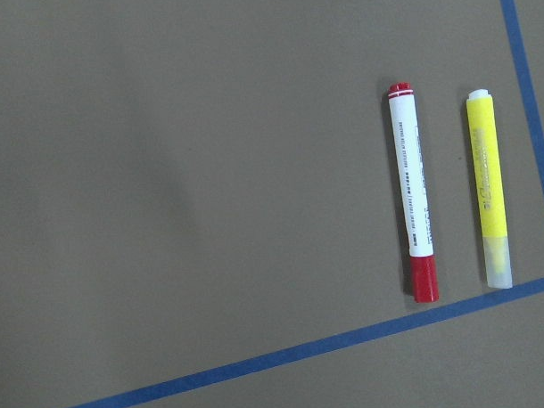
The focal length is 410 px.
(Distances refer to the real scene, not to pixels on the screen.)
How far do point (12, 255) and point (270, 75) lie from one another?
7.86 inches

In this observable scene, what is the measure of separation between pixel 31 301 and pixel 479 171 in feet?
0.99

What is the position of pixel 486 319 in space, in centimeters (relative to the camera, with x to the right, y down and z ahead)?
(15.0, 8.1, 29.0)

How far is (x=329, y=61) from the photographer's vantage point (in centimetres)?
27.2

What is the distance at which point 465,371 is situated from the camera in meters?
0.29

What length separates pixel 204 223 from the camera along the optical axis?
0.880ft

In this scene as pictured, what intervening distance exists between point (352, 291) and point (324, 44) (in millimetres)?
165

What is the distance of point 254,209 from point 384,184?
0.293 feet

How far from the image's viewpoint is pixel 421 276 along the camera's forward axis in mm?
271

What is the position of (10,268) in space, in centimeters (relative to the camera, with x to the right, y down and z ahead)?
(-16.4, 4.1, 25.7)

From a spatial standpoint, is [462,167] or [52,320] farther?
[462,167]

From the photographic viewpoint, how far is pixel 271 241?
10.75 inches

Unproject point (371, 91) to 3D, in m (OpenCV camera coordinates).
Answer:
(0.066, -0.075, 0.276)

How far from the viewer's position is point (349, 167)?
0.28 meters

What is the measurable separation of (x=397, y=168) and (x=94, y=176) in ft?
0.65

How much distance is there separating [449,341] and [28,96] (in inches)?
12.61

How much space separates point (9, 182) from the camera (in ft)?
0.84

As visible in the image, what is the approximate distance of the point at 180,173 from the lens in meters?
0.27

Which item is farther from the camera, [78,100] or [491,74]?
[491,74]

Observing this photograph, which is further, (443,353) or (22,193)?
(443,353)

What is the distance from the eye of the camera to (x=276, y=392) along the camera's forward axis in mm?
278
